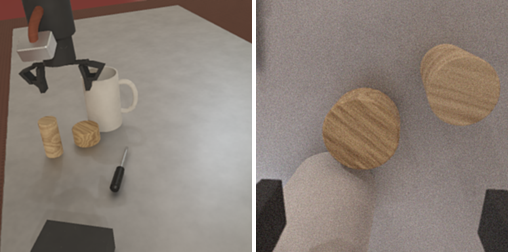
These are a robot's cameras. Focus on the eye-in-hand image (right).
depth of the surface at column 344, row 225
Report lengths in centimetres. Somewhere near 16.5 cm.
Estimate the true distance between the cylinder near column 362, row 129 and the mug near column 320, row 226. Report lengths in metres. Best guess: 0.067 m.
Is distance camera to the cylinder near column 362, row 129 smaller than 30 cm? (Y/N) Y
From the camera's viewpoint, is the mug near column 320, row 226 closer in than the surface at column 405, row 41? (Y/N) Y
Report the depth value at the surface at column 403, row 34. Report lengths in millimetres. Roughly 200 mm.
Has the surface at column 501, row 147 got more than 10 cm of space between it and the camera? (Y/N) Y
